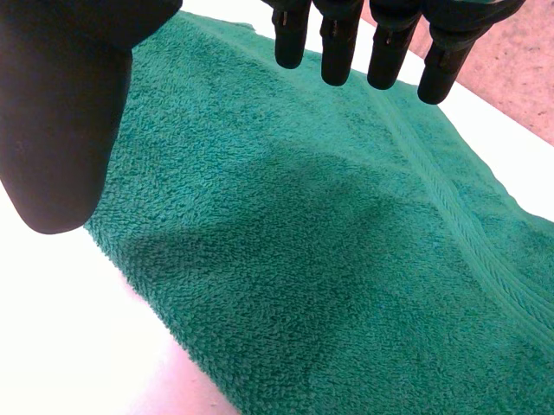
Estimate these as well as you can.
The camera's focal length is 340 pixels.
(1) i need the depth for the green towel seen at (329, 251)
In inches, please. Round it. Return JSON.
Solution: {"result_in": 7}
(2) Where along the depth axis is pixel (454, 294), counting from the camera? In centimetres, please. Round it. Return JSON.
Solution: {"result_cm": 20}
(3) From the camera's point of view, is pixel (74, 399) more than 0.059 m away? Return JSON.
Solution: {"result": true}
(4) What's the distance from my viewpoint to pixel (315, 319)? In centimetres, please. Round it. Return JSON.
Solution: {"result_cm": 15}
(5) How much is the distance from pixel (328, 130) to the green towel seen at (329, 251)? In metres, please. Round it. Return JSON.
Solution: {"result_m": 0.11}
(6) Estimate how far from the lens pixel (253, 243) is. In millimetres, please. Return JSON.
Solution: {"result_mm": 168}
